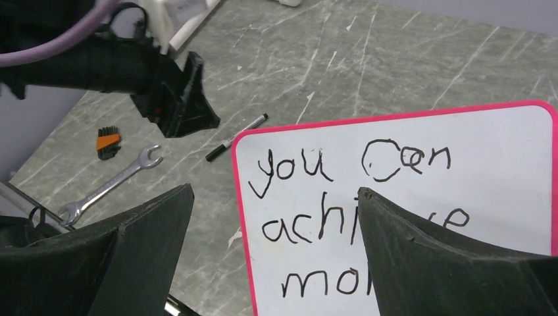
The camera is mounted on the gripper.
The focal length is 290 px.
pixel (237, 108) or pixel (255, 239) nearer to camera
Pixel (255, 239), I think.
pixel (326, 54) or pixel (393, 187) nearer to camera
Pixel (393, 187), I think.
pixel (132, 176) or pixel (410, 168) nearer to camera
Pixel (410, 168), I think.
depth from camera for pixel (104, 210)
525 mm.
